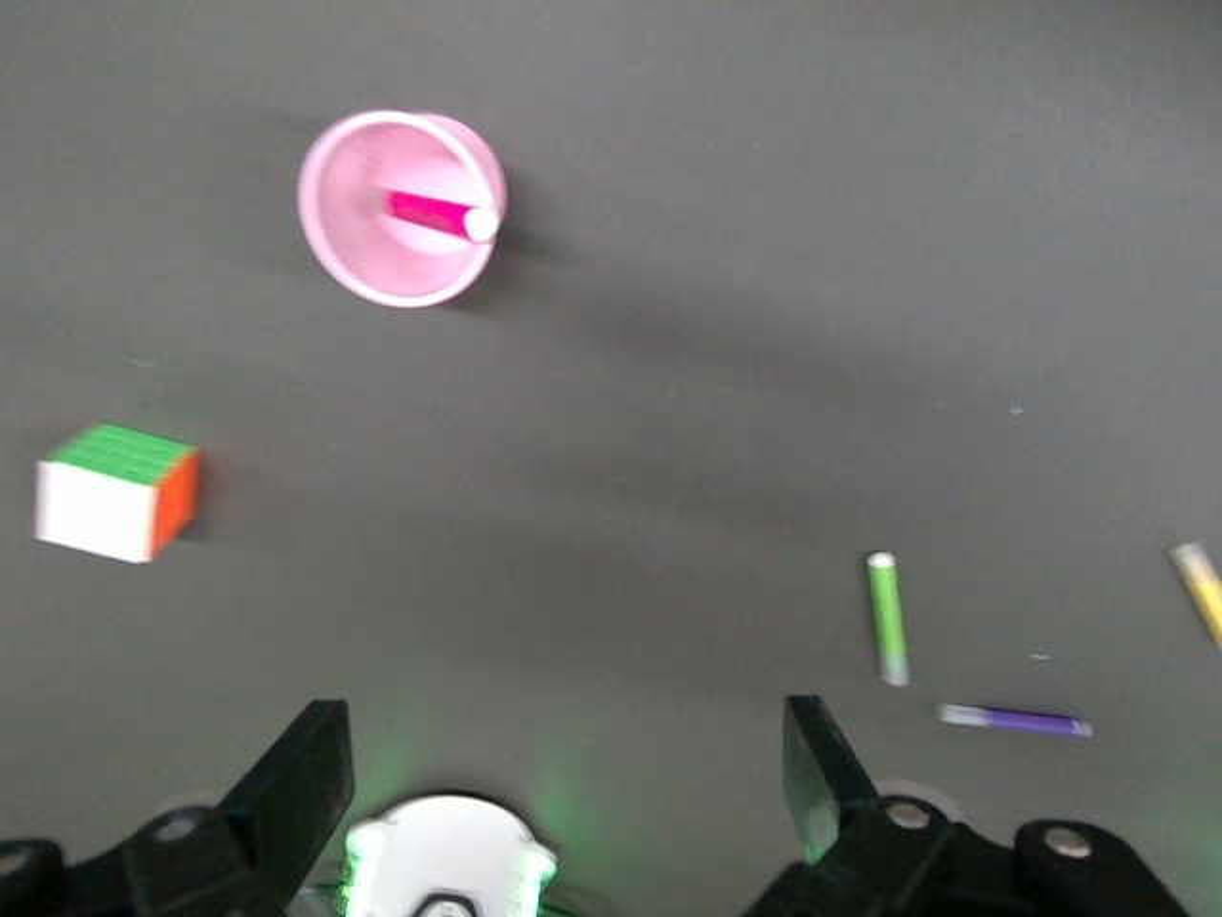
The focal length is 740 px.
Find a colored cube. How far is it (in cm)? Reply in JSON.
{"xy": [117, 488], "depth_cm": 45.4}
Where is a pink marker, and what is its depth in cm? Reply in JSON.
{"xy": [464, 220], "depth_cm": 35.2}
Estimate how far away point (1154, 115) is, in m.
0.434
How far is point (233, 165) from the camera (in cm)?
42.7
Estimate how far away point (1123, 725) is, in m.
0.669
